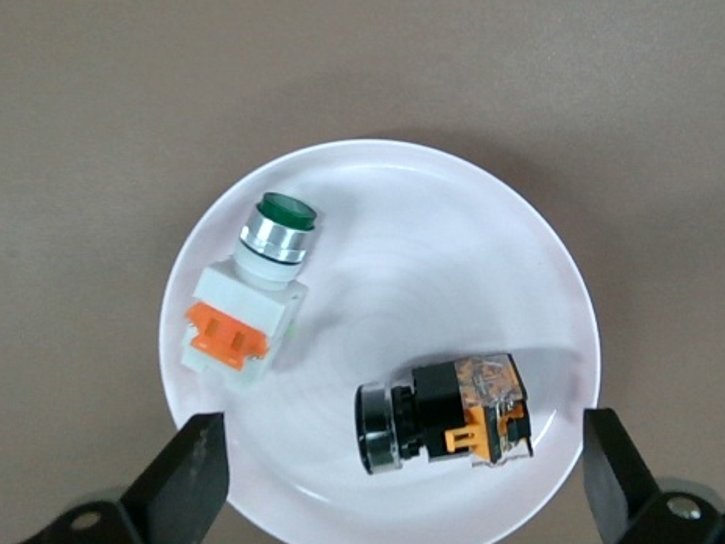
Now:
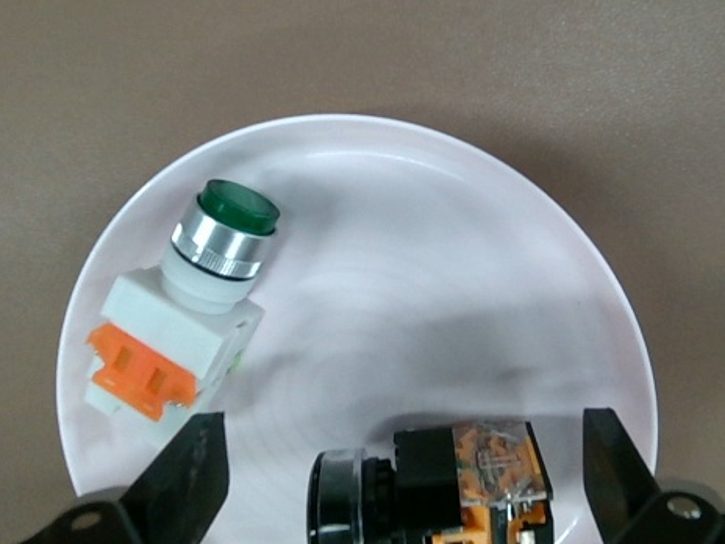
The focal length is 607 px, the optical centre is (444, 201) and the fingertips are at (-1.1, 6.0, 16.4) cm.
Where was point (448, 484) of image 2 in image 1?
[453, 395]
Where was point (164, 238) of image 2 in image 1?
[235, 237]
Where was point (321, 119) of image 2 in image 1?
[341, 144]
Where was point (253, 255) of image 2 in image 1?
[300, 245]
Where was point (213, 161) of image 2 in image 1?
[265, 179]
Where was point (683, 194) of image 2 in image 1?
[610, 179]
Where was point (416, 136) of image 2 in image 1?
[413, 151]
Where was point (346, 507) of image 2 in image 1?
[382, 419]
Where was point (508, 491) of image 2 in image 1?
[496, 396]
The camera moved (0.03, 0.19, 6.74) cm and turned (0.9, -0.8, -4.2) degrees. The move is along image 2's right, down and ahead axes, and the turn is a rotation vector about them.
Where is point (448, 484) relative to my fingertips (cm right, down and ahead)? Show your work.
In image 1: (453, 395)
Lens distortion: small
With the camera's turn undone = (453, 395) rotated by (-0.9, 0.8, 4.2) degrees = (447, 406)
Shift in y = 406 - 484 = -78 px
Pixels from centre = 406 - 201 = 205 px
Depth = (focal length * move down - pixels from centre * move ahead) / shift = (607 * 0.19 - 205 * 6.74) / (-78) = (115.33 - 1381.7) / (-78) = -1266.37 / (-78) = 16.2 cm
Right of the camera = (x - centre x) * depth / focal length = (448 - 444) * 16.2 / 607 = 0.1 cm
Down from the camera = (y - centre y) * depth / focal length = (484 - 201) * 16.2 / 607 = 7.6 cm
Offset = (right, down, depth) - fingertips = (0.1, 7.6, 16.2) - (-1.1, 6.0, 16.4) = (1.2, 1.6, -0.2) cm
Between the fingers? maybe
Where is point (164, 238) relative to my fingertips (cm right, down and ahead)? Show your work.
In image 1: (235, 237)
Lens distortion: small
With the camera's turn undone = (235, 237) rotated by (-0.9, 0.8, 4.2) degrees = (242, 231)
Shift in x = 242 - 164 = 78 px
Pixels from centre = 242 - 444 = -202 px
Depth = (focal length * move right - pixels from centre * move ahead) / shift = (607 * 0.03 - (-202) * 6.74) / 78 = (18.21 - (-1361.48)) / 78 = 1379.69 / 78 = 17.7 cm
Right of the camera = (x - centre x) * depth / focal length = (164 - 444) * 17.7 / 607 = -8.2 cm
Down from the camera = (y - centre y) * depth / focal length = (238 - 201) * 17.7 / 607 = 1.1 cm
Offset = (right, down, depth) - fingertips = (-8.2, 1.1, 17.7) - (-1.1, 6.0, 16.4) = (-7.1, -4.9, 1.3) cm
Between the fingers? no
